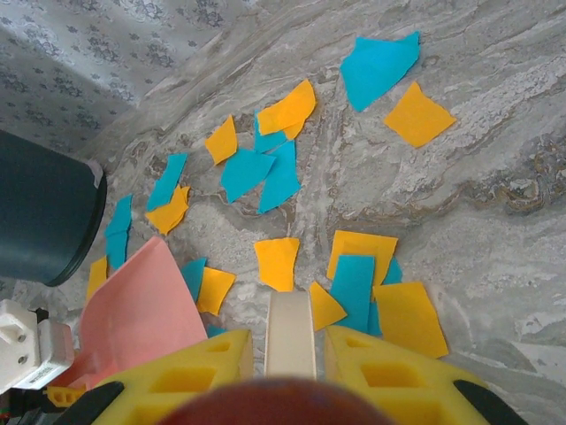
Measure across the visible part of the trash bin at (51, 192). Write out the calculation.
Actual span ≈ 22.7 cm
Opposite edges: (53, 151), (53, 285)
Span in pixels = 285 - 151 = 134 px
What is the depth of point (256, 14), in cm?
48.4
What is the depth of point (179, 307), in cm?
36.1
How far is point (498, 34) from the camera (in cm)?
26.0
